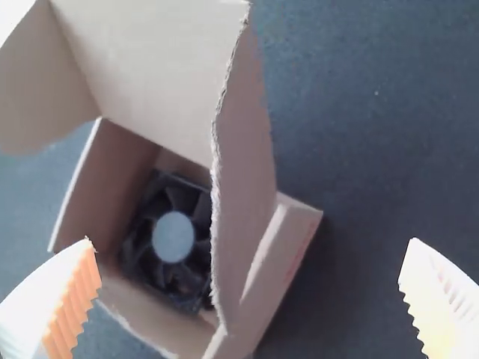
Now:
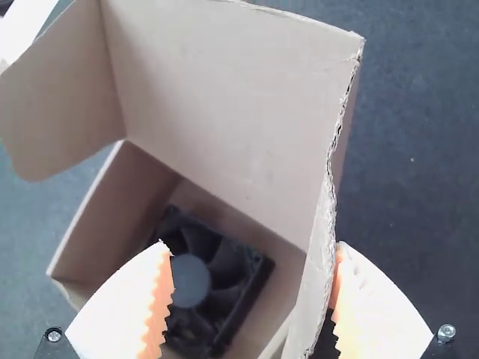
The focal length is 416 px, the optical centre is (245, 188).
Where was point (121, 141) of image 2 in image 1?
[99, 119]
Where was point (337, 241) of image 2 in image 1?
[309, 183]
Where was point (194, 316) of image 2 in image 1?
[185, 269]
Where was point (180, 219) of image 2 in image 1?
[163, 180]
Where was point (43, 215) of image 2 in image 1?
[47, 196]
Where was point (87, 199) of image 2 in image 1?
[76, 175]
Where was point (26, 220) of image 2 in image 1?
[33, 204]
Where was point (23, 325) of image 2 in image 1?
hidden
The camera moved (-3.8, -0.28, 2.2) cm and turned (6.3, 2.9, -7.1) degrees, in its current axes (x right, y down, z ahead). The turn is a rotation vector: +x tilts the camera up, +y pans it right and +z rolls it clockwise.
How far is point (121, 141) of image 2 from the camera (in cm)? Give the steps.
Match in image 1: (99, 119)
Lens distortion: too large to triangulate
Depth by eye ≈ 28.6 cm
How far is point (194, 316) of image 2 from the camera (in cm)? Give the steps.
Match in image 1: (185, 269)
Lens distortion: too large to triangulate
Depth by eye ≈ 29.7 cm
